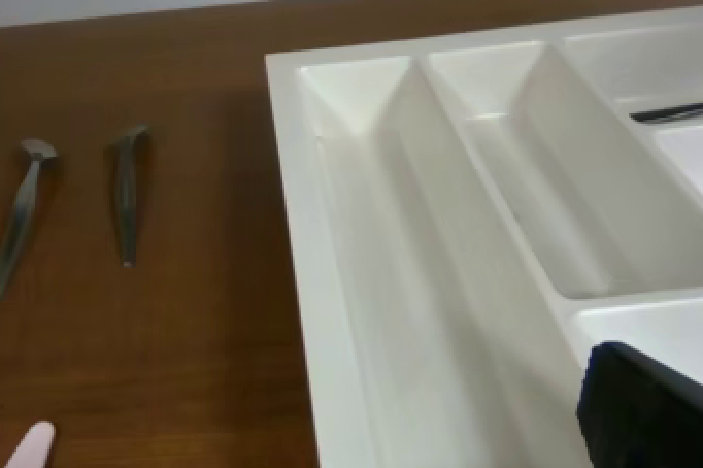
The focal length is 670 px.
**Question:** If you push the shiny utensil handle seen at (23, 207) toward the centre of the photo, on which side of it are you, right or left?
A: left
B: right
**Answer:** A: left

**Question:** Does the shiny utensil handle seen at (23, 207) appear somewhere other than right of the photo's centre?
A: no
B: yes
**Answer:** B: yes

